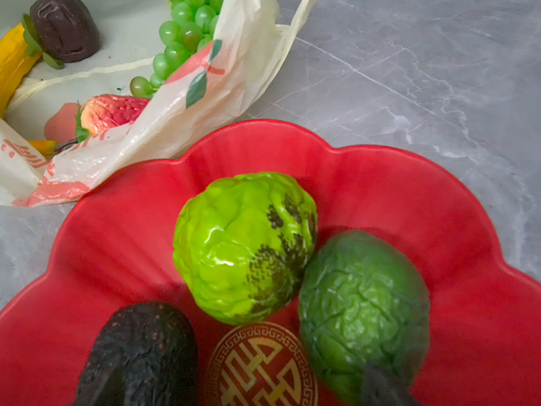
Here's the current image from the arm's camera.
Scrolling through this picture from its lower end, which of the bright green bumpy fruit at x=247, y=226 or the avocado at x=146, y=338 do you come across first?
the avocado
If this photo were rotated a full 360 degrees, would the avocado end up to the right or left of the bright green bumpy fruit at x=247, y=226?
left
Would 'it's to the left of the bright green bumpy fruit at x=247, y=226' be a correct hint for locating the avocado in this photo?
yes
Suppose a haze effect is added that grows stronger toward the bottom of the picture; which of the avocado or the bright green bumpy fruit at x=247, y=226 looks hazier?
the avocado
